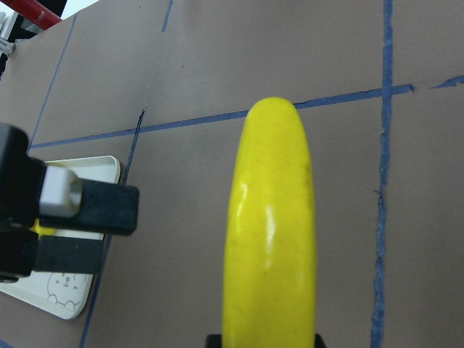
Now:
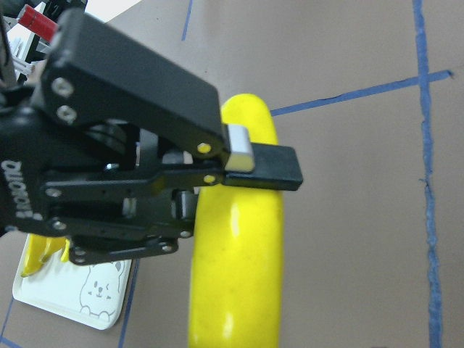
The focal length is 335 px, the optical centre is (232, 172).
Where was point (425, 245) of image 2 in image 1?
[374, 255]
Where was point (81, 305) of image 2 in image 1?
[48, 293]
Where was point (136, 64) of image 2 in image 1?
moved
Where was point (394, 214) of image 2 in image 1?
[348, 223]
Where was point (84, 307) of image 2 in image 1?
[51, 296]
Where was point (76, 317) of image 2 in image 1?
[43, 306]
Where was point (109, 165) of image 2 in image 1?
moved
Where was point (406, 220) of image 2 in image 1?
[358, 230]
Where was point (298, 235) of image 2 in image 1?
hidden
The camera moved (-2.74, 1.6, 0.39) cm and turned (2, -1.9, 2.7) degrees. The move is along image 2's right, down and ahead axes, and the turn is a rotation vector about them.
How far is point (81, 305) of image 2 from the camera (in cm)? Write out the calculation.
Match in image 1: (48, 293)
Lens distortion: small
Without the rotation = (48, 293) rotated by (-2, 1.9, -2.7) degrees = (66, 312)
Shift in x = 66 - 81 = -15 px
Pixels from centre = 66 - 232 = -166 px
Depth = (focal length * move right - pixels from centre * move ahead) / shift = (335 * (-2.74) - (-166) * 0.39) / (-15) = (-917.9 - (-64.74)) / (-15) = -853.16 / (-15) = 56.9 cm
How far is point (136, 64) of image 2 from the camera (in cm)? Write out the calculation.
Match in image 1: it moved, so can't triangulate
Depth: about 11.4 cm
